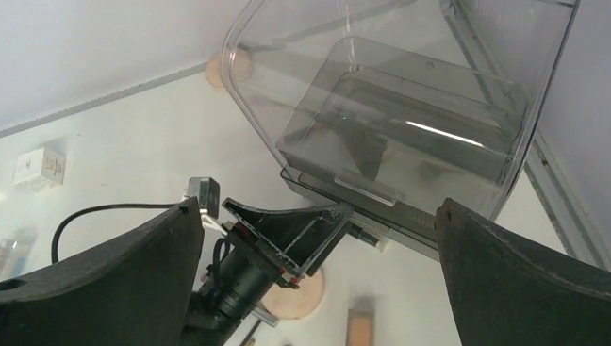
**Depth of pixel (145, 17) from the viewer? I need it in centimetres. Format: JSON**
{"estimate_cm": 67.4}

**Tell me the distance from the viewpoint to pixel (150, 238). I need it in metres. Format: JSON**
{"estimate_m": 0.105}

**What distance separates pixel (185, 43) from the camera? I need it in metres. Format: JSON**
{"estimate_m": 0.737}

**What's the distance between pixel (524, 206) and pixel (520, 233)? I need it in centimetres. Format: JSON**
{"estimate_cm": 3.8}

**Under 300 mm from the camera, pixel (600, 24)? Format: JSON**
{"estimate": false}

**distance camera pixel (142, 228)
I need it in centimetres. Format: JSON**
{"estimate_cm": 11.4}

